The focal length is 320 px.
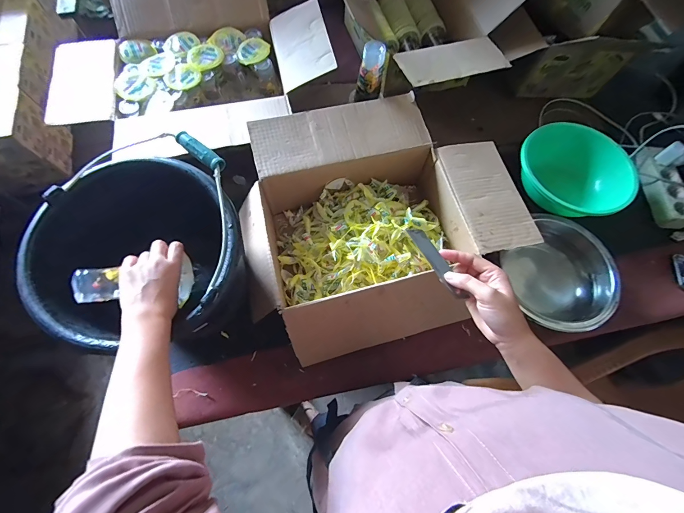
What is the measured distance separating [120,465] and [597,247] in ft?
2.54

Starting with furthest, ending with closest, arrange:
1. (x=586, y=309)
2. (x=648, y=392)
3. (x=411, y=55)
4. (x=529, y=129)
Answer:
(x=648, y=392) > (x=529, y=129) > (x=411, y=55) > (x=586, y=309)

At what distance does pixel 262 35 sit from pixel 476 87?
0.52 m

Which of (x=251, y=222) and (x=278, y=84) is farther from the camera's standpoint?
(x=278, y=84)

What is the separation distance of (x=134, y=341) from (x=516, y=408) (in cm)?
35.5

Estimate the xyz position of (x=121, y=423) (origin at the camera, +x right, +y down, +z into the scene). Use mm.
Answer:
(-179, 136, 260)

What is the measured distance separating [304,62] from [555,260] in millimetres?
654

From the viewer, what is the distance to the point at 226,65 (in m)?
0.70

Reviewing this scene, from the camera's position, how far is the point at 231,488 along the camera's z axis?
1.07m

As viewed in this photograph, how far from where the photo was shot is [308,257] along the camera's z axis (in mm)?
599

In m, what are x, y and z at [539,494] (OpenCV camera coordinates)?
(0.110, 0.133, 0.179)

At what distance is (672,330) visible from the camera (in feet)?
2.79

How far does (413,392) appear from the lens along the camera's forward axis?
35.0cm

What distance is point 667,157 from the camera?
29.42 inches

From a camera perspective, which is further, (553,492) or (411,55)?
(411,55)

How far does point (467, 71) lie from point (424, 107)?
0.18 meters

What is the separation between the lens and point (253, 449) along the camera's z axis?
111.1 centimetres

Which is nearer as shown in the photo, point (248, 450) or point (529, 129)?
point (529, 129)

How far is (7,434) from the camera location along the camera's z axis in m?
0.96

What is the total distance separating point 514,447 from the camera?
227 millimetres

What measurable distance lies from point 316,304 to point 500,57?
26.06 inches

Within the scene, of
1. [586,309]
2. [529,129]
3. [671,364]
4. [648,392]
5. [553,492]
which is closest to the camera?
[553,492]

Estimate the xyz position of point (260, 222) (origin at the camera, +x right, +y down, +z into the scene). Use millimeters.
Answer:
(-143, -59, 558)
